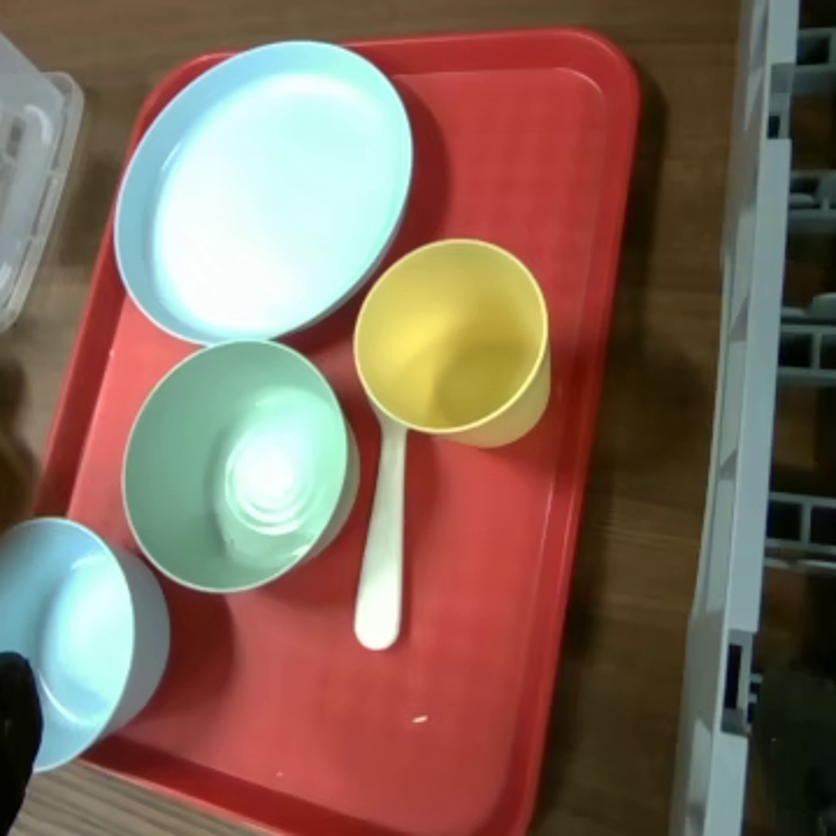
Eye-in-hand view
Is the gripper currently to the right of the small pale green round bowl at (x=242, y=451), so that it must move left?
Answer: Yes
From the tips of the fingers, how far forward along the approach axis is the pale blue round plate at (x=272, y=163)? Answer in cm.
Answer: 38.9 cm
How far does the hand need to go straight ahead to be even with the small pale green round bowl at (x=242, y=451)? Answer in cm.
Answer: 27.4 cm
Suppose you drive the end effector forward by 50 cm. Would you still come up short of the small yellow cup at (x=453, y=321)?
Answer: No
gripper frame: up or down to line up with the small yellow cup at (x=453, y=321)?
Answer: Down
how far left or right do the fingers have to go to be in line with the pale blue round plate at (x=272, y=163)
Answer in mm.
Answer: Left by 75 mm
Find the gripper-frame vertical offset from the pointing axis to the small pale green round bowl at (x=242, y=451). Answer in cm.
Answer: Down by 10.7 cm
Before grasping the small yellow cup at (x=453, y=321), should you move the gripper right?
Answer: Yes
